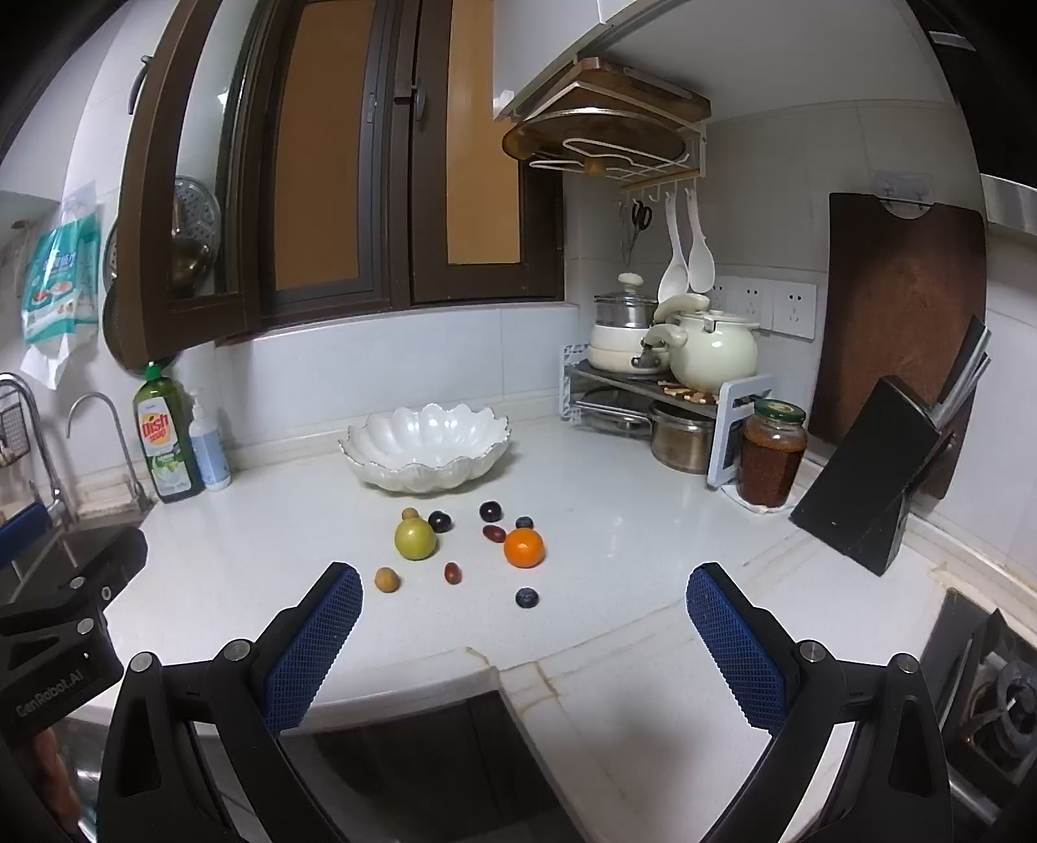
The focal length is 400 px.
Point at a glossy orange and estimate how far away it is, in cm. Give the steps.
Pixel: (524, 545)
Edge pixels: (503, 548), (544, 548)
Size in pixels = 544 - 503 = 41 px
Real size ≈ 4.4 cm
Depth = focal length · real size / size in pixels = 400 · 4.4 / 41 = 42.9 cm
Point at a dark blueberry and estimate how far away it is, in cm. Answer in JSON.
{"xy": [527, 598], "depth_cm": 36.6}
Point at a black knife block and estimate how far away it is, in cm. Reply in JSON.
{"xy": [855, 508], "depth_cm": 37.2}
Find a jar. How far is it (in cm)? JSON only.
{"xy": [772, 437], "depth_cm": 47.7}
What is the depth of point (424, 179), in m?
0.679
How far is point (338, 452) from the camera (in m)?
0.733
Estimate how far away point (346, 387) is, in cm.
71.8
